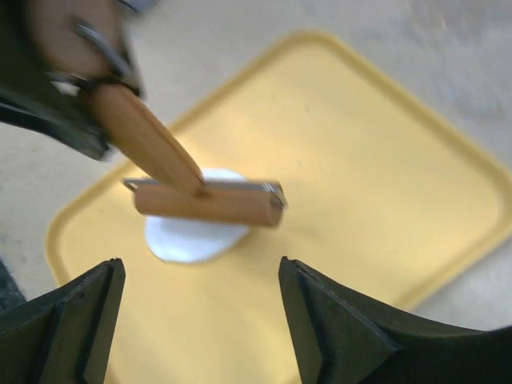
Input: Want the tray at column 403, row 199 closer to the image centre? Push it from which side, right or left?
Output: Right.
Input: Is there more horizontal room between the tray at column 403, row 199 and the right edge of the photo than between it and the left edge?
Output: No.
